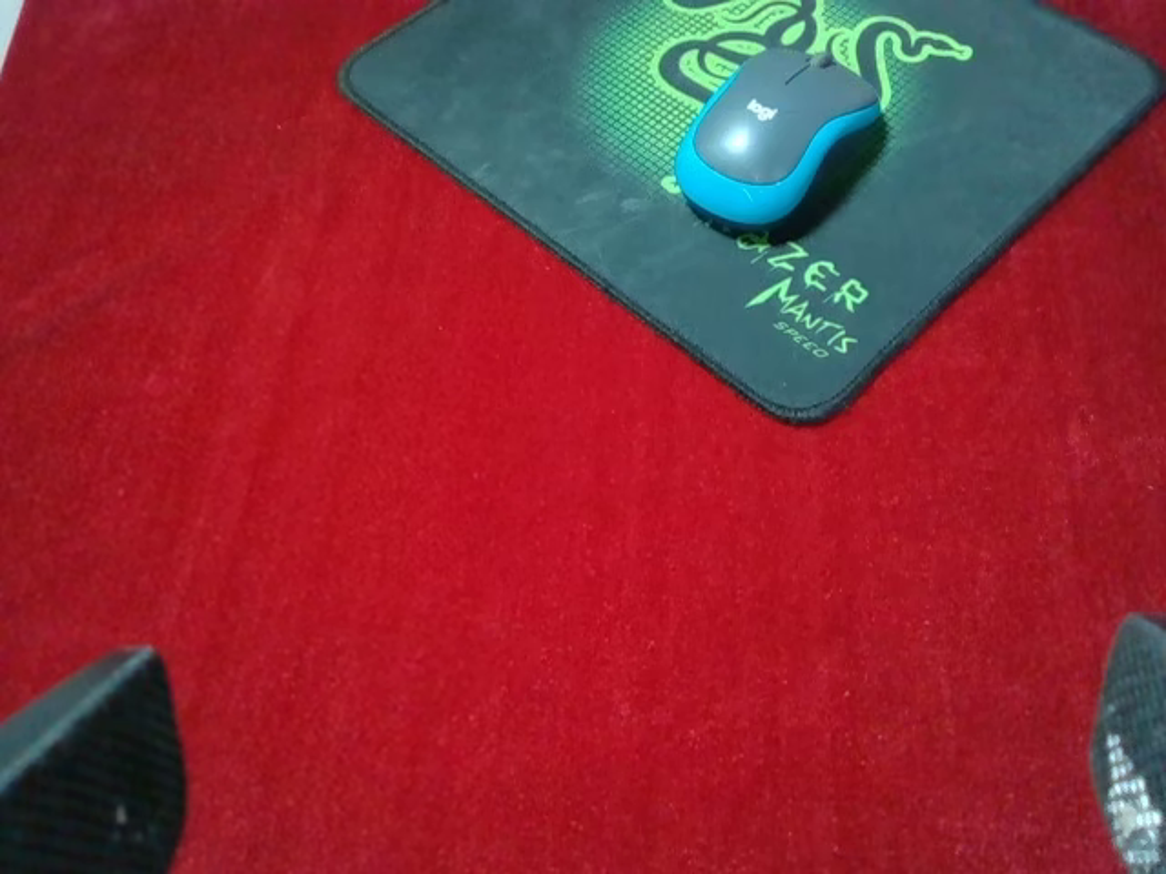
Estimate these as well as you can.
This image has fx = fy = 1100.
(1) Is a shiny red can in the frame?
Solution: No.
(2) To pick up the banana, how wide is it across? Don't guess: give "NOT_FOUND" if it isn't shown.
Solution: NOT_FOUND
